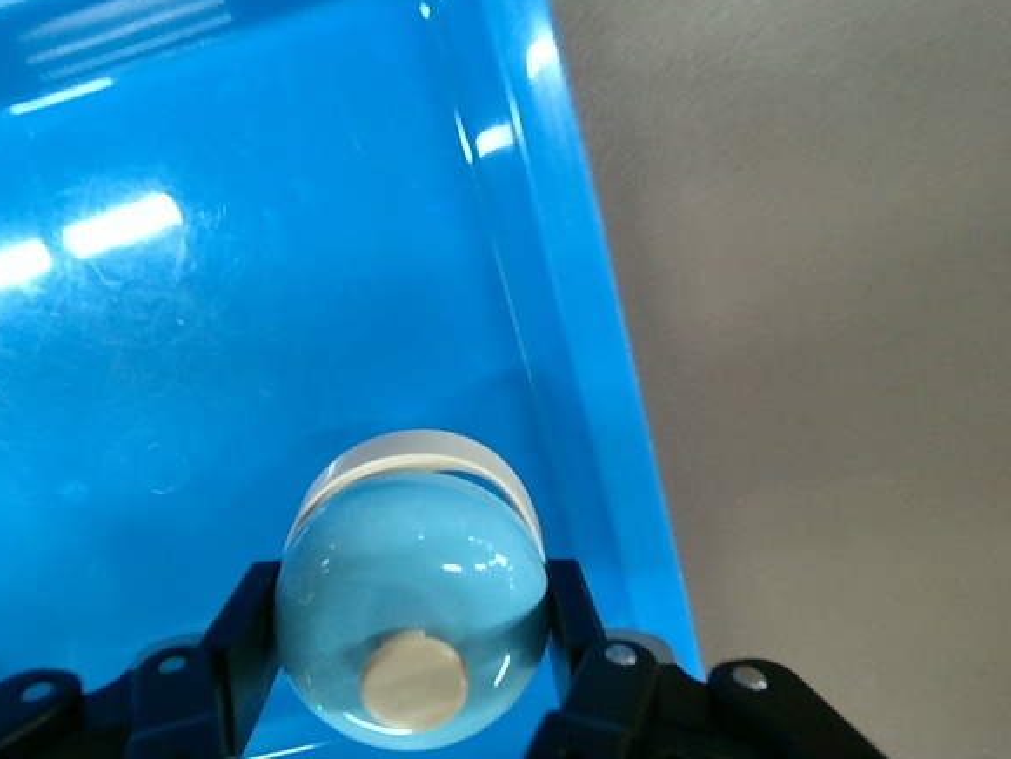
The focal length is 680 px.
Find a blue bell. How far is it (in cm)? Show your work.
Pixel: (404, 585)
Endpoints: (275, 590), (547, 590)
Apparent size = 547 - 275 = 272 px
Physical size ≈ 5.4 cm
Depth = focal length × physical size / apparent size = 680 × 5.4 / 272 = 13.5 cm
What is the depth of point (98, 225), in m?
0.187
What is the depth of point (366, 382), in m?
0.196
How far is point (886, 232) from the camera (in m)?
0.187
